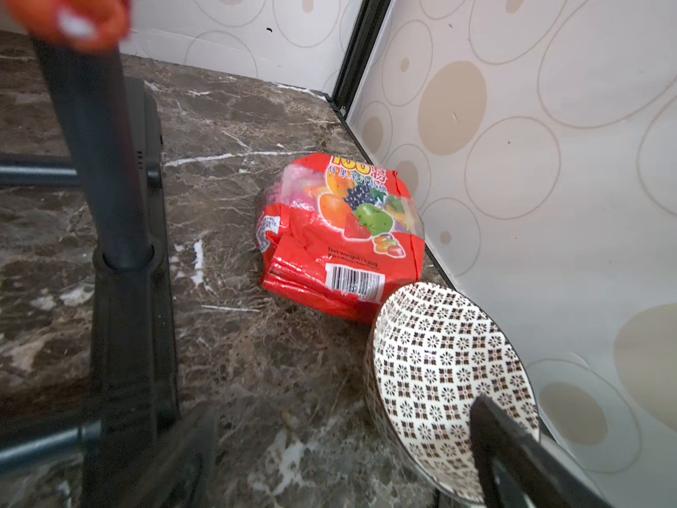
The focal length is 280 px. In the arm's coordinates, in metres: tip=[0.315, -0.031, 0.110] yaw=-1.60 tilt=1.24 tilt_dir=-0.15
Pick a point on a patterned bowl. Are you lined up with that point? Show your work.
Patterned bowl: pixel (443, 374)
Spot straight below the gripper: (286, 465)
Error right in the image ~ 0.109 m
Error up in the image ~ 0.058 m
Image right, in the arm's axes = (cos(yaw), sin(yaw)) = (cos(-1.60), sin(-1.60)) = (-0.029, -1.000)
Image up, in the arm's axes = (-sin(yaw), cos(yaw)) = (1.000, -0.029)
Move = error right * image right + error up * image up = 0.109 * (-0.029, -1.000) + 0.058 * (1.000, -0.029) = (0.055, -0.111) m
Goal = tip + move = (0.315, -0.031) + (0.055, -0.111) = (0.370, -0.142) m
Length of the move = sqrt(0.055**2 + (-0.111)**2) = 0.124 m
Lined up (within 0.02 m)? 0.124 >= 0.02, so no
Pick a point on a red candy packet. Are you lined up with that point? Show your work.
Red candy packet: pixel (342, 229)
Spot straight below the gripper: (286, 465)
Error right in the image ~ 0.016 m
Error up in the image ~ 0.144 m
Image right, in the arm's axes = (cos(yaw), sin(yaw)) = (cos(-1.60), sin(-1.60)) = (-0.029, -1.000)
Image up, in the arm's axes = (-sin(yaw), cos(yaw)) = (1.000, -0.029)
Move = error right * image right + error up * image up = 0.016 * (-0.029, -1.000) + 0.144 * (1.000, -0.029) = (0.144, -0.020) m
Goal = tip + move = (0.315, -0.031) + (0.144, -0.020) = (0.459, -0.051) m
Length of the move = sqrt(0.144**2 + (-0.020)**2) = 0.145 m
Lined up (within 0.02 m)? 0.145 >= 0.02, so no
